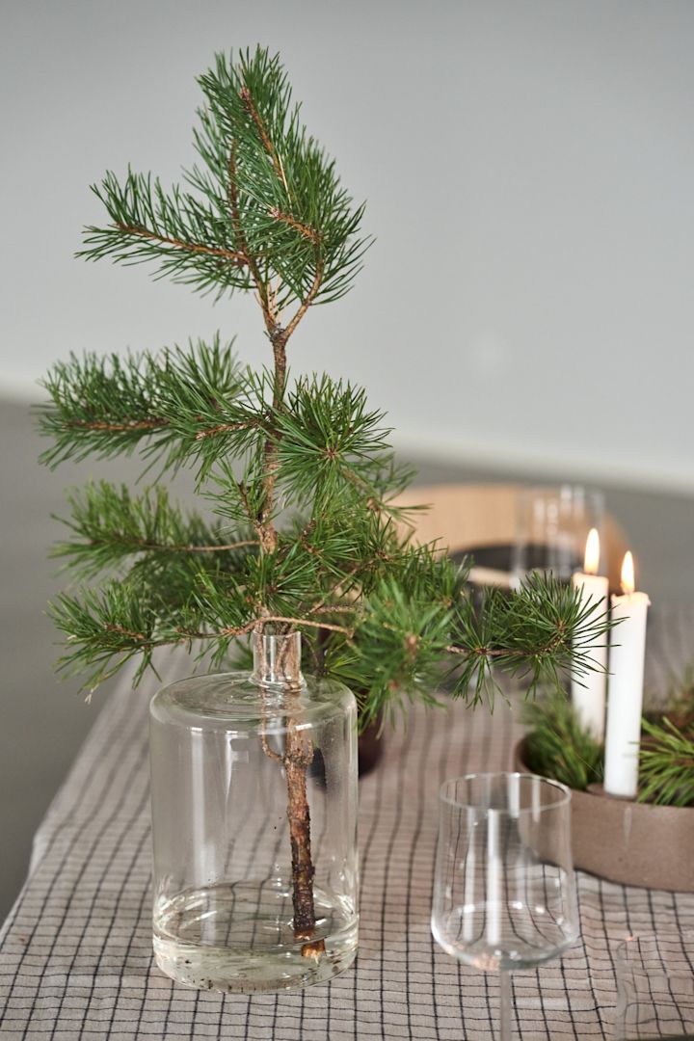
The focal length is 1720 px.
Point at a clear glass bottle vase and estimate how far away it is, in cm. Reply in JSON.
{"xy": [256, 827], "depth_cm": 98.7}
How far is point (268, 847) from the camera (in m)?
0.985
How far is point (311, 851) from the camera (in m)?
1.001
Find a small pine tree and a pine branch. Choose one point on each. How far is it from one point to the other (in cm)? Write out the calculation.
Small pine tree: pixel (264, 447), depth ≈ 98.3 cm
Pine branch: pixel (154, 407), depth ≈ 102.6 cm
Difference in the image plane ≈ 7.3 cm
Depth difference = 102.6 - 98.3 = 4.3 cm
Total distance = √(difference in the image plane² + depth difference²) = √(7.3² + 4.3²) = 8.5 cm
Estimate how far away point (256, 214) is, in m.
0.945
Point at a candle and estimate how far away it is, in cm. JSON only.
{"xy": [626, 688], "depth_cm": 109.4}
